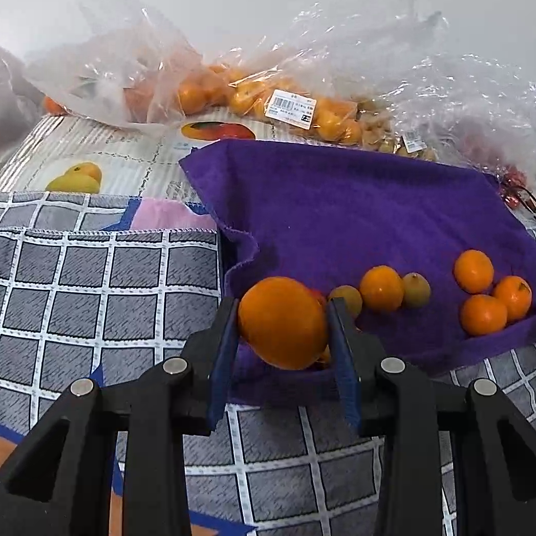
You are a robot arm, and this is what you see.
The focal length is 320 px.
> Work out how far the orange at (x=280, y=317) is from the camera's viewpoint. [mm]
About 104 millimetres.
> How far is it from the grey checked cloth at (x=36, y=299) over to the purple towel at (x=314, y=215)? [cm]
The distance is about 23.7 centimetres.
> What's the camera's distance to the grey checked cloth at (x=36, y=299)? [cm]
16.8 centimetres or so.
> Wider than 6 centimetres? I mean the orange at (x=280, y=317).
No.
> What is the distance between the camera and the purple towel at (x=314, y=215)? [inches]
10.8 inches from the camera.
